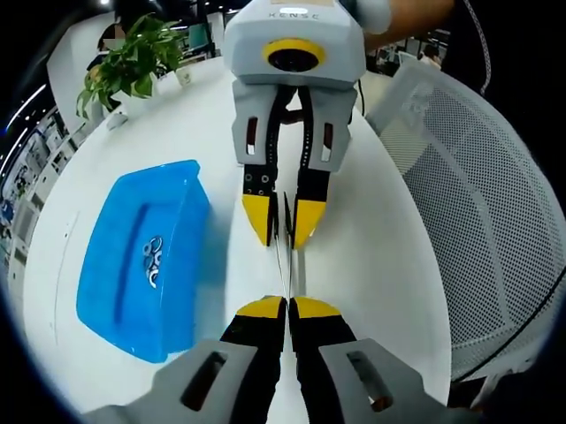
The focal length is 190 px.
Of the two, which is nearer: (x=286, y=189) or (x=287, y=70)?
(x=287, y=70)

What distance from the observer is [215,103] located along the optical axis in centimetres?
35.3

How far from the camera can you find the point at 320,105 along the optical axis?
4.21 inches

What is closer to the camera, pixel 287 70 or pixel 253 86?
pixel 287 70

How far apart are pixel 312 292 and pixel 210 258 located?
0.094 meters

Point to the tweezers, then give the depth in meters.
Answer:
(287, 256), 0.155 meters

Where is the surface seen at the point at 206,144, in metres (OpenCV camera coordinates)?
(-0.122, -0.105, 0.254)

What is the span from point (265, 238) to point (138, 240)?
0.152 metres

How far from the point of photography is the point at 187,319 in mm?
113

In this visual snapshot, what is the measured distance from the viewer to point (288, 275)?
14.6cm

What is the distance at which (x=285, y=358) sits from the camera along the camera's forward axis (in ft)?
0.352

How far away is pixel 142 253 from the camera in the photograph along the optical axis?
0.496 feet

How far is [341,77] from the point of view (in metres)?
0.080

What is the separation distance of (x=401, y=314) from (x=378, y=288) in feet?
0.113

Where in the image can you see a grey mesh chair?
(469,203)

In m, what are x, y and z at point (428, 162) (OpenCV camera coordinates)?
(0.221, -0.077, 0.219)

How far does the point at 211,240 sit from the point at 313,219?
0.097m

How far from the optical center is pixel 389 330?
0.112m

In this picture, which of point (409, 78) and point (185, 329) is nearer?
point (185, 329)
